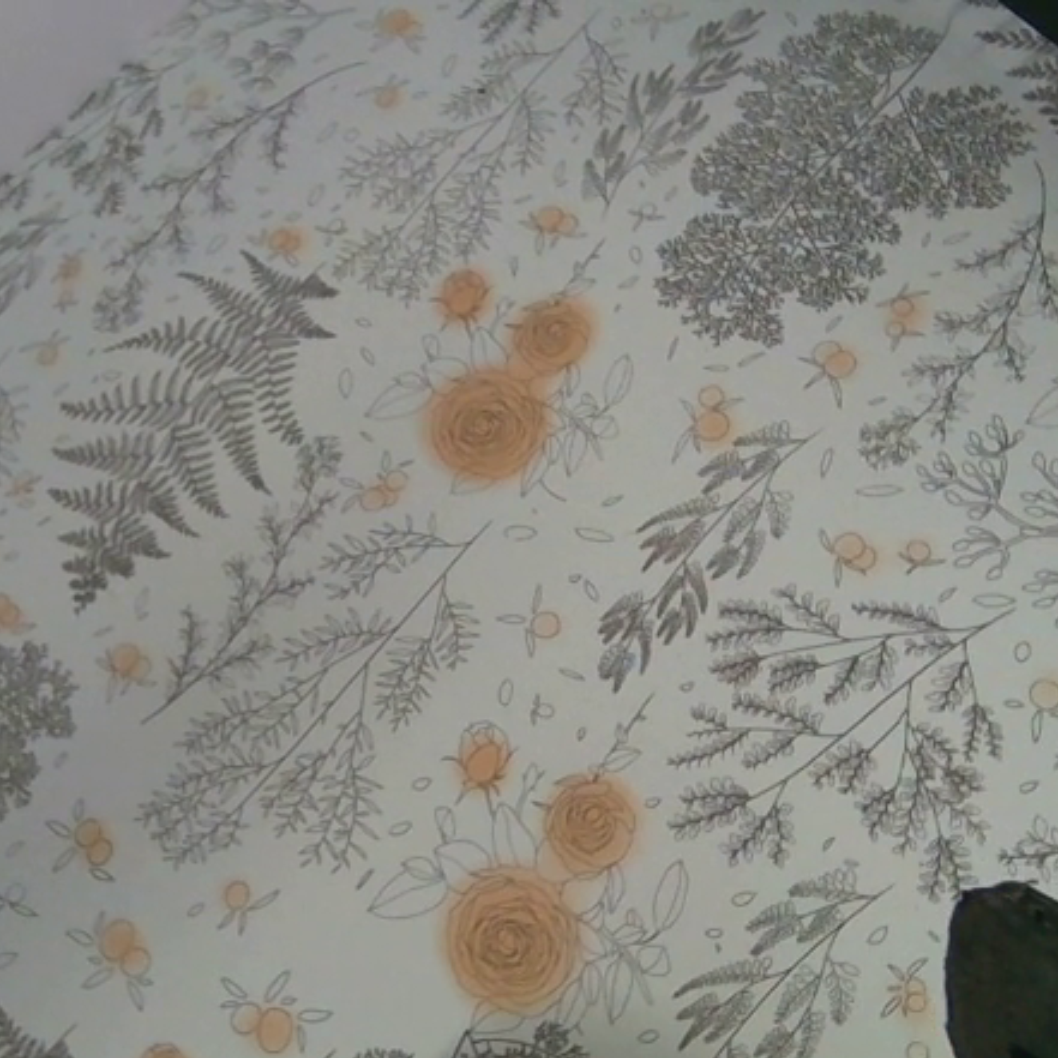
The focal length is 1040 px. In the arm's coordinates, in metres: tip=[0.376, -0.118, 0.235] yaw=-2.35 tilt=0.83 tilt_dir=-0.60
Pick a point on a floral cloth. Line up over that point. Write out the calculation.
Floral cloth: at (605, 497)
Going straight down, the gripper lands at: (613, 973)
Offset right in the image ≈ 0.008 m
Offset up in the image ≈ 0.150 m
Image right, in the arm's axes = (cos(yaw), sin(yaw)) = (cos(-2.35), sin(-2.35)) = (-0.703, -0.711)
Image up, in the arm's axes = (-sin(yaw), cos(yaw)) = (0.711, -0.703)
Move = offset right × image right + offset up × image up = 0.008 × (-0.703, -0.711) + 0.150 × (0.711, -0.703) = (0.101, -0.111) m
Goal = tip + move = (0.376, -0.118) + (0.101, -0.111) = (0.477, -0.229) m
Length of the move = √(0.101² + (-0.111)²) = 0.150 m
Lined up already (within 0.02 m)? 0.150 ≥ 0.02, so no
